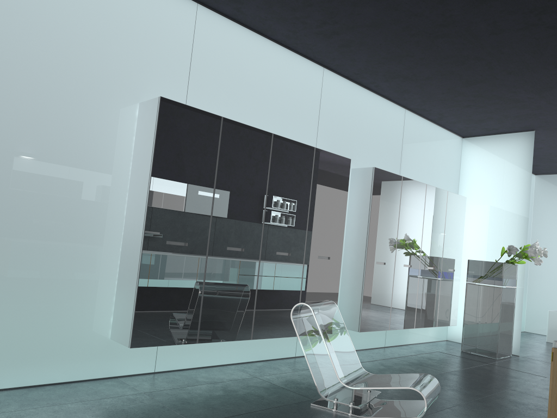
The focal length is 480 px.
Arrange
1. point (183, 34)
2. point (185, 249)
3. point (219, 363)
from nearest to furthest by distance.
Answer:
point (185, 249)
point (183, 34)
point (219, 363)

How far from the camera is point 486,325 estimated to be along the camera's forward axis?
758 cm

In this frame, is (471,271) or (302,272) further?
(471,271)

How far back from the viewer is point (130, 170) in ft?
14.8

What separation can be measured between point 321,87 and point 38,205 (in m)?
3.82

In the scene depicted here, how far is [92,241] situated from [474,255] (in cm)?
677

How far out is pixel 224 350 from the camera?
5.33m

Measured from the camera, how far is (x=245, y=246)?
4.99m

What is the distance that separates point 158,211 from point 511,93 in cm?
513

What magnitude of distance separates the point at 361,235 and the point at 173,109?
3233 millimetres

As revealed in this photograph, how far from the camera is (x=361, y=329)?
21.0ft

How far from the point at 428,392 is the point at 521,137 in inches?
235

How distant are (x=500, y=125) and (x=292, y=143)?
4550 mm

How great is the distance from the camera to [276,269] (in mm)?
5291

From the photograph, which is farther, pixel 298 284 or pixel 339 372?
pixel 298 284

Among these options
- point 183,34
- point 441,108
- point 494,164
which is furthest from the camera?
point 494,164

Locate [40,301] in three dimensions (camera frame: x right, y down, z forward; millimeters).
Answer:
(-1975, 683, 4003)

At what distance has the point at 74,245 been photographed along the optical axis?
165 inches

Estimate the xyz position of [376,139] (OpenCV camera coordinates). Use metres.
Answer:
(1.45, -1.19, 7.18)

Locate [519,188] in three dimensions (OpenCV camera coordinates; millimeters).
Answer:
(4110, -536, 8217)

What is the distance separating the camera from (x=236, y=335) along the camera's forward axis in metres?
4.93

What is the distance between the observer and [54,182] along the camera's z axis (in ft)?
13.3
